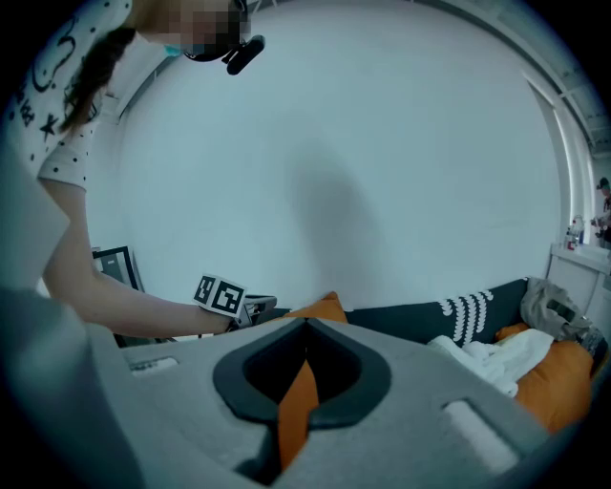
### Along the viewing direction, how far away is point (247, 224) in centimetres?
53.2 cm

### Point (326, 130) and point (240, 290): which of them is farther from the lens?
point (326, 130)

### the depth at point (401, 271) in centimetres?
45.6 cm

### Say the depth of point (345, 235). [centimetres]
47.4 cm

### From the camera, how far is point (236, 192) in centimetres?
51.7 cm

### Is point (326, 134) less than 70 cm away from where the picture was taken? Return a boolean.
true

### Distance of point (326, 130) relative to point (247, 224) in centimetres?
44.8 cm

